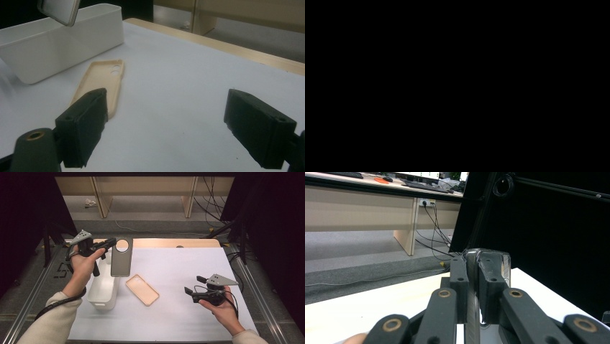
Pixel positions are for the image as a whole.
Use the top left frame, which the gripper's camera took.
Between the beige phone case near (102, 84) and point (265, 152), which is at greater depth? The beige phone case near (102, 84).
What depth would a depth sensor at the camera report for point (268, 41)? 185.2cm.
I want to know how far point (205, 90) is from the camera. 29.0cm.
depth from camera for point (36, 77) 32.3cm.
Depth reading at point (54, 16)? 27.5cm.
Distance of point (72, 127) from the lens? 6.3cm.
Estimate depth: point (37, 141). 5.8cm.
